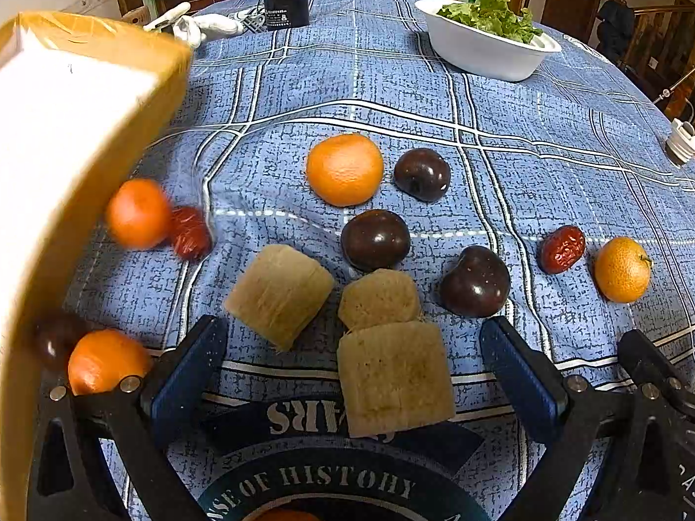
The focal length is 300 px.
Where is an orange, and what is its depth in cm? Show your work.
Location: (343, 166)
Edges: (306, 176), (382, 164)
Size in pixels = √((382 - 306)² + (176 - 164)²) = 77 px
Physical size ≈ 3.4 cm
Distance = focal length × physical size / size in pixels = 300 × 3.4 / 77 = 13.2 cm
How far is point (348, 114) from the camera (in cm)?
18.1
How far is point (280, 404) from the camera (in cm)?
9.0
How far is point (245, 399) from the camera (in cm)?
9.1
